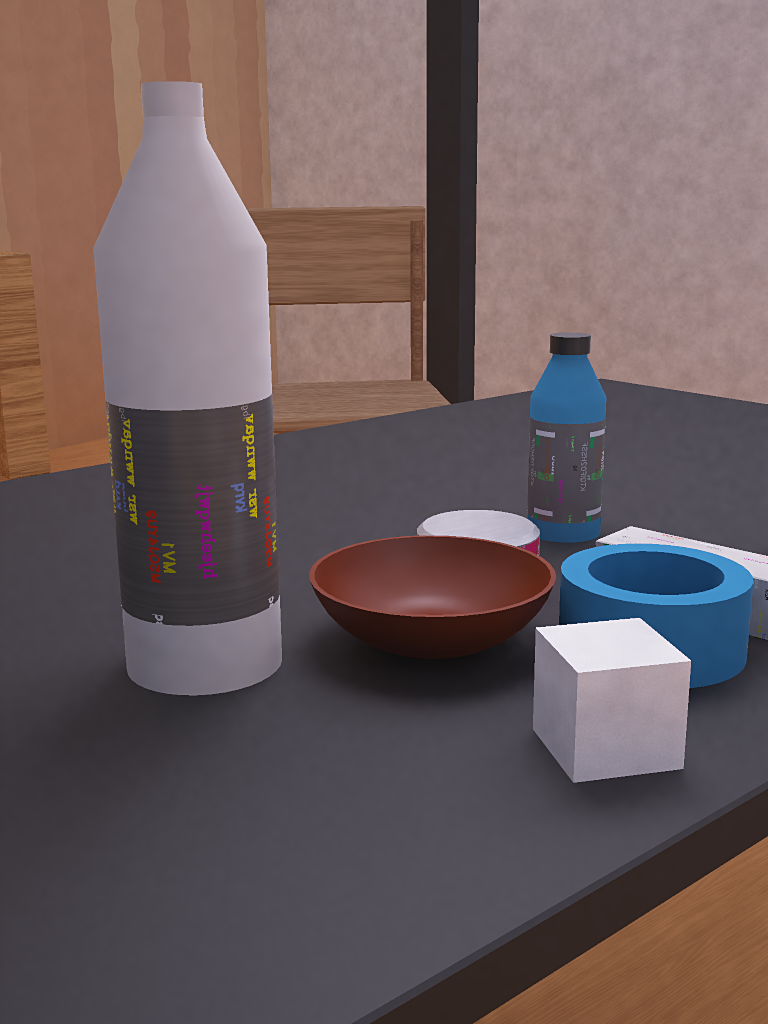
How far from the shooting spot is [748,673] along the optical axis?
2.052 feet

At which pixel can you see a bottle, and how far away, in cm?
[567, 444], 83.6 cm

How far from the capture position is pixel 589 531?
859 mm

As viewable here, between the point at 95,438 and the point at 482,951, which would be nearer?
the point at 482,951

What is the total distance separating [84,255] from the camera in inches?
157.94

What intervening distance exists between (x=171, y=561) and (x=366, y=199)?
4.010 metres

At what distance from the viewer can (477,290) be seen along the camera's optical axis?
417.9 cm

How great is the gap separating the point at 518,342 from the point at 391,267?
164.9 centimetres

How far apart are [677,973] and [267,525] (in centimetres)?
98.9

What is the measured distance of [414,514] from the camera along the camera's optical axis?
0.934m

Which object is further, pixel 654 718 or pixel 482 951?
pixel 654 718

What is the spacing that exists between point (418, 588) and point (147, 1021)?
387mm

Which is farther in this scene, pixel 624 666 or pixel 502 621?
pixel 502 621

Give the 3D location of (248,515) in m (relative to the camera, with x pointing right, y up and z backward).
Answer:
(-0.071, -0.002, -0.592)

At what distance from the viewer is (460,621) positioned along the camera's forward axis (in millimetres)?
601

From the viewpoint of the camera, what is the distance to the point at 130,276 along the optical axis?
21.59 inches

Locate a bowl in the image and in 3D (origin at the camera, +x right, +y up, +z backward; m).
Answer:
[432,589], at (0.031, -0.050, -0.724)

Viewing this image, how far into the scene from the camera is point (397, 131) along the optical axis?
423.8cm

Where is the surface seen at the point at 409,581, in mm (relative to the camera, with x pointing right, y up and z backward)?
(16, -45, -726)
